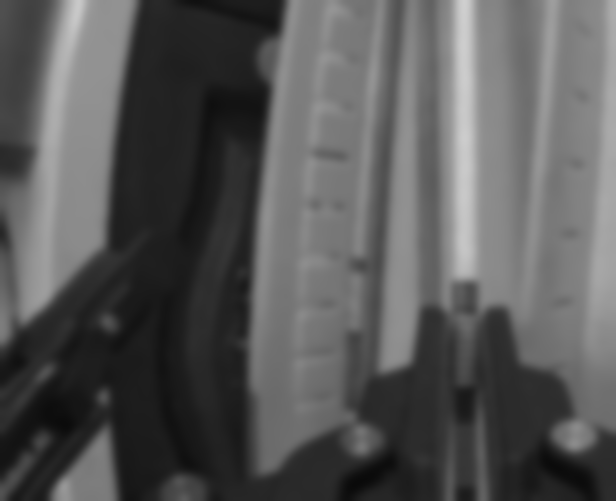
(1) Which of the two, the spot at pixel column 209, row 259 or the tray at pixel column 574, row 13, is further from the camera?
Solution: The spot at pixel column 209, row 259
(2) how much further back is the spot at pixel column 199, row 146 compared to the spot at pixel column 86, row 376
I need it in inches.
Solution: 10 inches
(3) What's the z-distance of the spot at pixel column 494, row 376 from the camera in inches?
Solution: 4 inches
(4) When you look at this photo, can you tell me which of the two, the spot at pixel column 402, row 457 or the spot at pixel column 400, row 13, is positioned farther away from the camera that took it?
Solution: The spot at pixel column 400, row 13
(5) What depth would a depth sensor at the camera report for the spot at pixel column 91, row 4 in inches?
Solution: 12 inches
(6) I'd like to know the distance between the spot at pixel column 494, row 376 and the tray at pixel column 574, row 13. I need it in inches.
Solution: 4 inches
